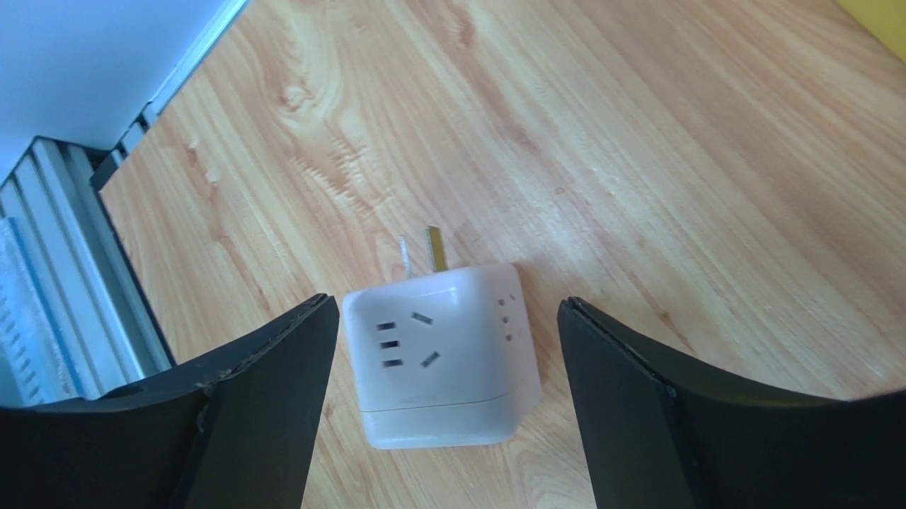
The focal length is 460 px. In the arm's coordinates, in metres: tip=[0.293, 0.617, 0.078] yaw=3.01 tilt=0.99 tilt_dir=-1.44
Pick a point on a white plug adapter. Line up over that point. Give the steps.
White plug adapter: at (441, 361)
Going straight down, the gripper lands at: (445, 305)
Offset right in the image ~ -0.001 m
Offset up in the image ~ -0.018 m
Image right, in the arm's axes = (cos(yaw), sin(yaw)) = (cos(3.01), sin(3.01)) = (-0.991, 0.131)
Image up, in the arm's axes = (-sin(yaw), cos(yaw)) = (-0.131, -0.991)
Move = offset right * image right + offset up * image up = -0.001 * (-0.991, 0.131) + (-0.018) * (-0.131, -0.991) = (0.003, 0.018) m
Target = tip + move = (0.293, 0.617) + (0.003, 0.018) = (0.296, 0.635) m
Length of the move = sqrt(0.003**2 + 0.018**2) = 0.018 m
Lined up before the move (within 0.02 m)? 0.018 < 0.02, so yes
